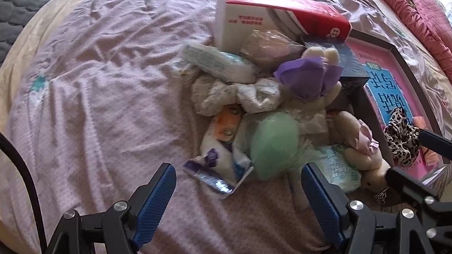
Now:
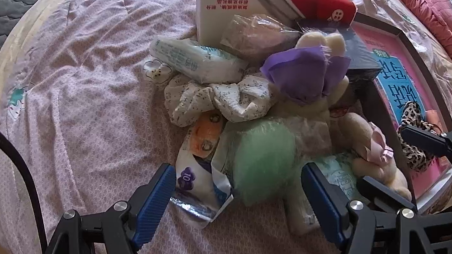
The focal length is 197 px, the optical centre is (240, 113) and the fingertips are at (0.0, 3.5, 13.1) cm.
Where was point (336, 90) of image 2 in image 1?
[331, 92]
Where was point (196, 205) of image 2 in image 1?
[217, 180]
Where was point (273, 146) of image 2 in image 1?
[281, 133]
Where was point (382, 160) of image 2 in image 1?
[369, 149]
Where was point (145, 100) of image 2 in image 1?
[175, 93]
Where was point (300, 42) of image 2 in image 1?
[305, 54]
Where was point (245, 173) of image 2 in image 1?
[259, 155]
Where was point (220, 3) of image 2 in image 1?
[240, 18]
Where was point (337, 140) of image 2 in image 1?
[332, 135]
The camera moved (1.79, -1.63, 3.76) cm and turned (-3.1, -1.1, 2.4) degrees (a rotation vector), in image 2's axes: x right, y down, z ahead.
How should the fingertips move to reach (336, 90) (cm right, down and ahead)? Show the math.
In image 1: (331, 92)
Lens distortion: too large to triangulate
Estimated depth: about 14.3 cm
Right of the camera: about 7.7 cm
Down from the camera: about -1.8 cm
Offset = (right, down, depth) - fingertips = (7.7, -1.8, 14.3) - (0.0, 3.5, 13.1) = (7.7, -5.3, 1.2) cm
Between the fingers? no
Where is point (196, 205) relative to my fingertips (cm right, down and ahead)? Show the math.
In image 1: (217, 180)
Lens distortion: too large to triangulate
Estimated depth: about 12.6 cm
Right of the camera: about -3.1 cm
Down from the camera: about 6.5 cm
Offset = (right, down, depth) - fingertips = (-3.1, 6.5, 12.6) - (0.0, 3.5, 13.1) = (-3.1, 3.0, -0.5) cm
Between the fingers? no
